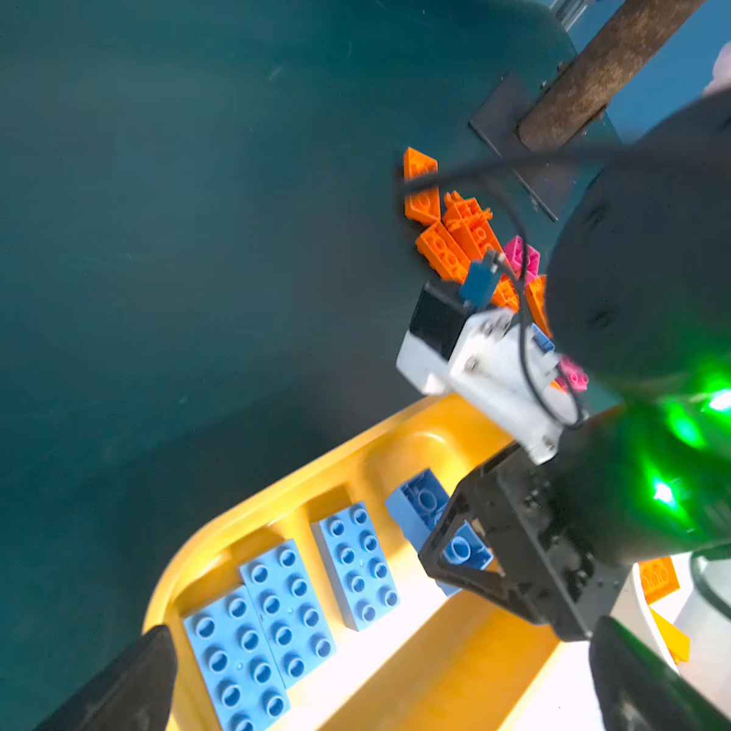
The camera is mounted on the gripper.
In image pixels, stepping by dx = x of the orange brick at (424, 211) minus x of the blue brick at (286, 602) moves you which way, left or right?
right
After a 180-degree roll of the camera about its lens axis, is the orange brick at (424, 211) pictured to the left or right of the blue brick at (286, 602)?
left
